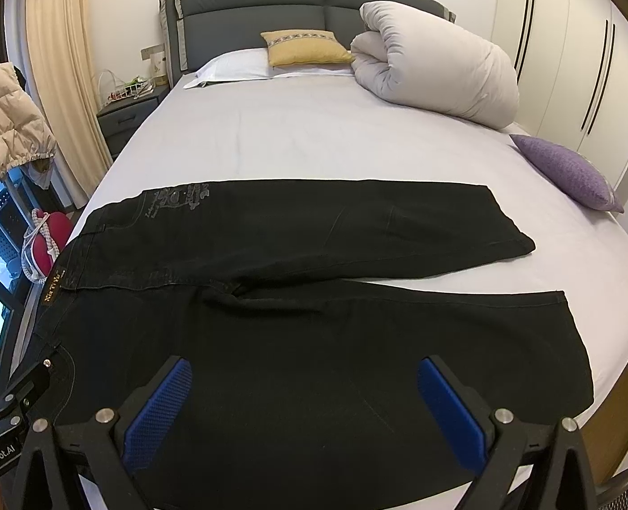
depth of point column 231, row 221
Roughly is fine.
Answer:
35 centimetres
Quick one: point column 264, row 481 nearer the lens than point column 202, row 282?
Answer:
yes
Estimate the distance between the camera and point column 134, row 332. Roughly is fine.
Answer:
23 centimetres
Need to know the nearer one: point column 311, row 417 or point column 204, row 53.
Answer:
point column 311, row 417
Looking at this photo, what's the depth of point column 306, row 357? Roughly is fine.
Answer:
23 centimetres
In the actual world, point column 311, row 417 is how far from point column 204, row 53? Roughly is fine.
Answer:
177 centimetres
How far are point column 134, row 332 and point column 231, row 221 from each other? Roughly is fine.
Answer:
19 centimetres
